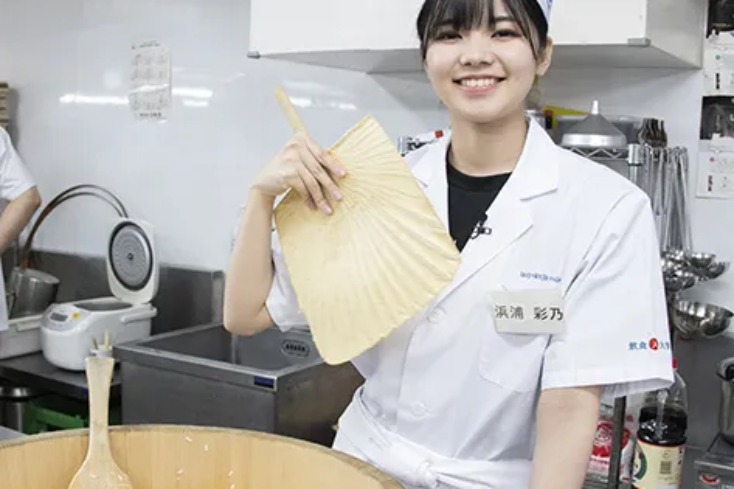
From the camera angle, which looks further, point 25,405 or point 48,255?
point 48,255

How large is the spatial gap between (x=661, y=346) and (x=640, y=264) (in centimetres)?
11

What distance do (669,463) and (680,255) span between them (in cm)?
50

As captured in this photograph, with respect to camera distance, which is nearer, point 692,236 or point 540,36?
point 540,36

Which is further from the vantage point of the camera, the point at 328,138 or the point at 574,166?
the point at 328,138

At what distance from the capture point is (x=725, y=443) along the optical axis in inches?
79.3

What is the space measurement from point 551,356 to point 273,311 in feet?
1.31

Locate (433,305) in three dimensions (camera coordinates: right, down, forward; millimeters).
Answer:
(92, 84, 1285)

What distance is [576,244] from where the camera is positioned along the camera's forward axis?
4.04ft

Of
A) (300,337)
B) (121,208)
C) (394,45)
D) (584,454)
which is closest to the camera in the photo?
(584,454)

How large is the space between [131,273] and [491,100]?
216 centimetres

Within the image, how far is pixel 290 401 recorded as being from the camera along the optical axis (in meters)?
2.30

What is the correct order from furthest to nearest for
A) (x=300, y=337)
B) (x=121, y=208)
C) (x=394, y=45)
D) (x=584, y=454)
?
(x=121, y=208)
(x=300, y=337)
(x=394, y=45)
(x=584, y=454)

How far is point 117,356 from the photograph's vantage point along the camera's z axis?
2.64 m

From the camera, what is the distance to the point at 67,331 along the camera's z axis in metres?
2.81

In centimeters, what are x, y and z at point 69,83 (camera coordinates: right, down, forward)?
(-119, -64, 363)

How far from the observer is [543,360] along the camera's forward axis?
3.99 ft

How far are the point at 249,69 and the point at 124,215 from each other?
80 cm

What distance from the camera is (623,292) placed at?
3.91ft

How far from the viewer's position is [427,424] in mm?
1296

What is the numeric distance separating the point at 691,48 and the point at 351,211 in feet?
4.29

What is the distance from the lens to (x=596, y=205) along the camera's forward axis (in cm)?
124

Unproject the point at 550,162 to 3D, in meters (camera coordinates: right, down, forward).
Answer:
(0.25, -0.11, 1.29)
